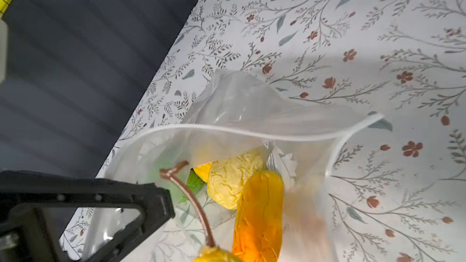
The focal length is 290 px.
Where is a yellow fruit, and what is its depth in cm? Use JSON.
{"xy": [256, 238], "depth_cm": 24.3}
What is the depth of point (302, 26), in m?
0.424
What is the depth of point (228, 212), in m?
0.375
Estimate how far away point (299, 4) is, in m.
0.444
